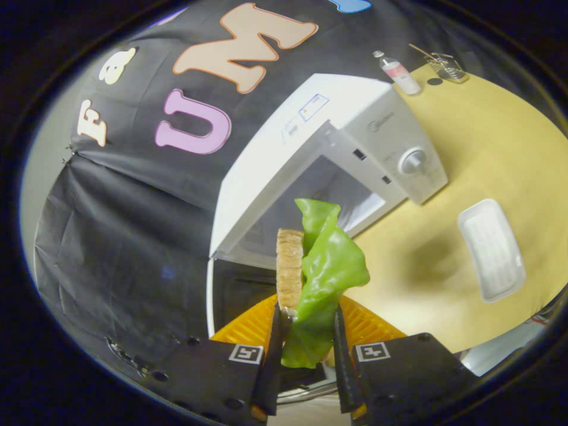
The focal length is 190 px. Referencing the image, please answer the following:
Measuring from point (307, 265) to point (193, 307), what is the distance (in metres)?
0.932

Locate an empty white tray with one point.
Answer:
[490, 248]

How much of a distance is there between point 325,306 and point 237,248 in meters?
0.294

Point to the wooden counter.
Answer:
(493, 154)

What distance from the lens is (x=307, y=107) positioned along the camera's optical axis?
230 millimetres

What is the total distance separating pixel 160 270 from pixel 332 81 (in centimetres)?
97.9

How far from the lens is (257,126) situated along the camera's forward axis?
55.8cm

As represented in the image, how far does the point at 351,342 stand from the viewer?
6.9 centimetres

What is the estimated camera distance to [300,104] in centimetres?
26.4

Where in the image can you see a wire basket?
(447, 65)

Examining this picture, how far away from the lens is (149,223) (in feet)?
2.389

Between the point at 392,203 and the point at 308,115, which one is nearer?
the point at 308,115

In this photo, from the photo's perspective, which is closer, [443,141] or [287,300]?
[287,300]

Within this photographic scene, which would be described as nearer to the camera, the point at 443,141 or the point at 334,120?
the point at 334,120

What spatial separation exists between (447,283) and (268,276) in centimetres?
36.0

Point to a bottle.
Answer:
(399, 72)

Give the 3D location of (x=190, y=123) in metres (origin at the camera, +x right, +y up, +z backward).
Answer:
(-0.323, 0.338, -0.511)

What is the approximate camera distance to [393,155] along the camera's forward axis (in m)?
0.187

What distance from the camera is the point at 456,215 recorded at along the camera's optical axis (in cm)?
22.3

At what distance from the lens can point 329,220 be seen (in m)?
0.128

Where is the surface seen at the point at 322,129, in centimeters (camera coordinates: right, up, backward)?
(3.9, 10.2, -18.3)
